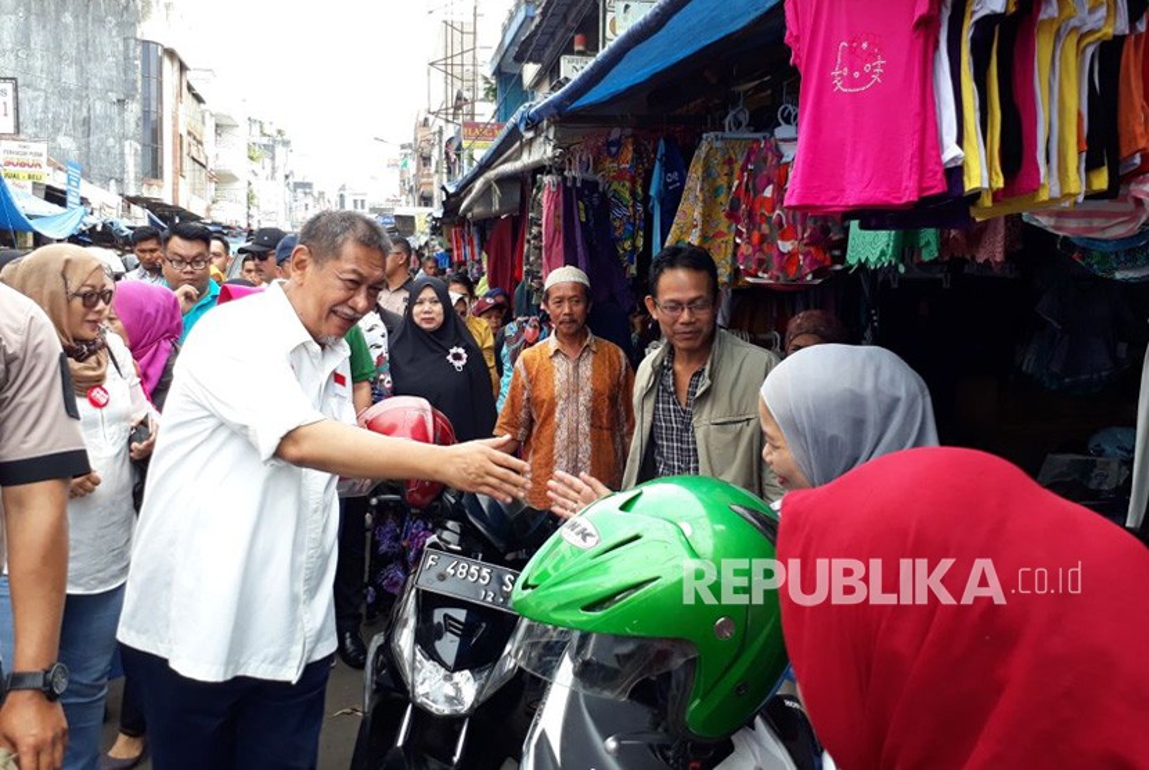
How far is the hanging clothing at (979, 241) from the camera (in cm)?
329.5
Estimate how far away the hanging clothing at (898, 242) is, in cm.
348.2
